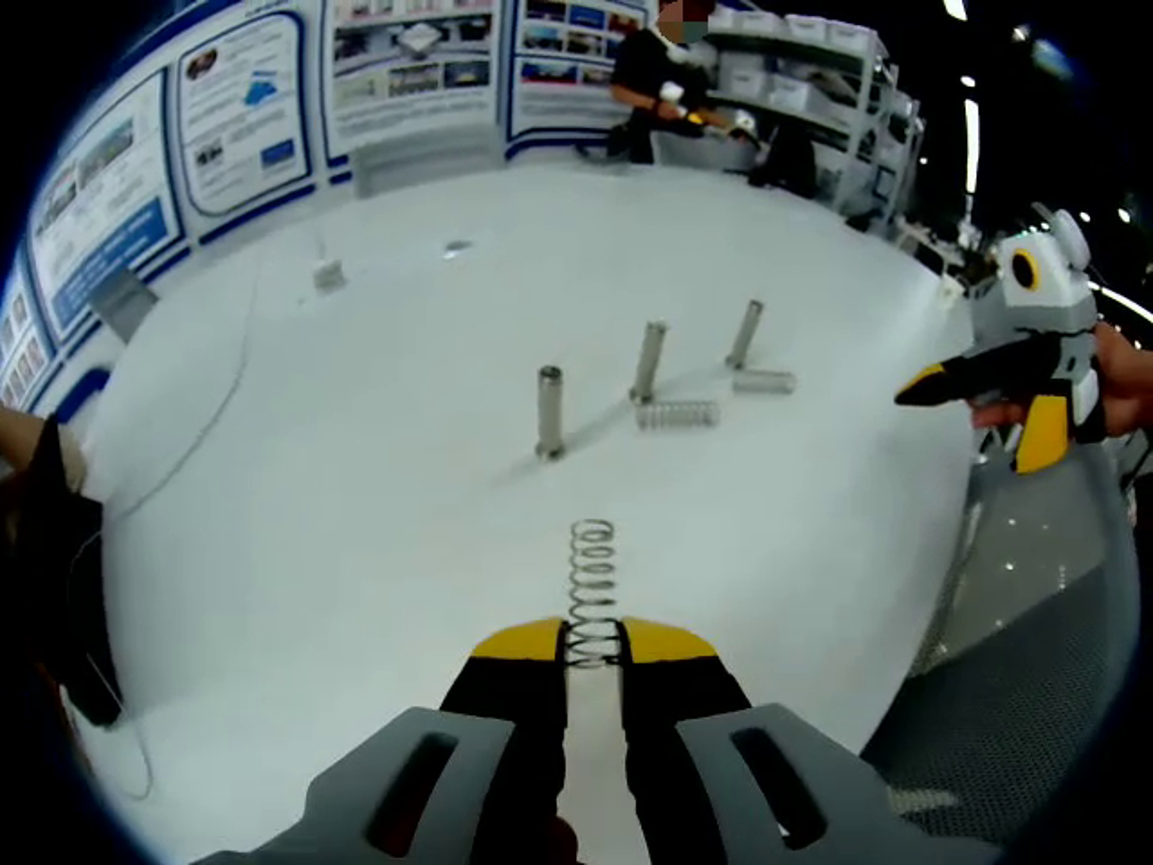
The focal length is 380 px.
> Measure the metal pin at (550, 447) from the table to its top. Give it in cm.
5.7
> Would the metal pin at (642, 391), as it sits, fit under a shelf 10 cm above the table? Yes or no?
Yes
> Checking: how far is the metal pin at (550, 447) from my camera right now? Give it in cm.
21.0
